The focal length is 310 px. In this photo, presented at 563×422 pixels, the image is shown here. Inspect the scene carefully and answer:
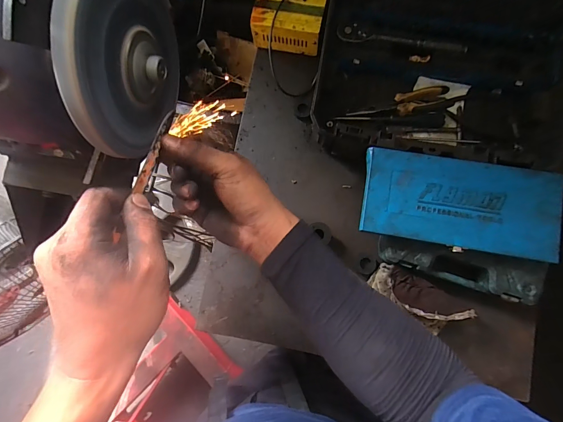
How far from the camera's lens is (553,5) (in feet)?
1.789

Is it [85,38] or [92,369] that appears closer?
[85,38]

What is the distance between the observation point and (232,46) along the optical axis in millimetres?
1113

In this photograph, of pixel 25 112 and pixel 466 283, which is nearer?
pixel 25 112

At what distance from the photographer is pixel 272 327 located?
0.602 m

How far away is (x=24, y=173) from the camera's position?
1.249 feet

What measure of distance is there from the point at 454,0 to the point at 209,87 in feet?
2.705

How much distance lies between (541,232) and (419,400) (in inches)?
15.24

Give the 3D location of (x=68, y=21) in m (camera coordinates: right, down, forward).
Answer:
(-0.121, -0.108, 0.178)

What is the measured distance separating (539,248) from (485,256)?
0.074 m

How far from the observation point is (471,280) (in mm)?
559

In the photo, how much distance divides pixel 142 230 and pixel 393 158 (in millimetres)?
439

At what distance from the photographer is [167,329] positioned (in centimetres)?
119.5

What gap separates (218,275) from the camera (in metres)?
0.617

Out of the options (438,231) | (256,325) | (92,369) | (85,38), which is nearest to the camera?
(85,38)

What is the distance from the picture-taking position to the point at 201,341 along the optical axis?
45.98 inches

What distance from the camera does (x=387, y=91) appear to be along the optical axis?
64.0 cm

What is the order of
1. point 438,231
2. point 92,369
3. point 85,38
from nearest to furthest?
point 85,38, point 92,369, point 438,231

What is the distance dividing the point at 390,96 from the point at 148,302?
0.601 metres

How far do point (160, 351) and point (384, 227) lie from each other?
1054mm

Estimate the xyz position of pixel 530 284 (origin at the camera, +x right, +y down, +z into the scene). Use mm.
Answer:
(422, 124, 531)

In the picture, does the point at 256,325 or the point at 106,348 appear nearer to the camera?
the point at 106,348

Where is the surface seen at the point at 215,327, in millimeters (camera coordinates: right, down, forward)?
(-127, 223, 601)
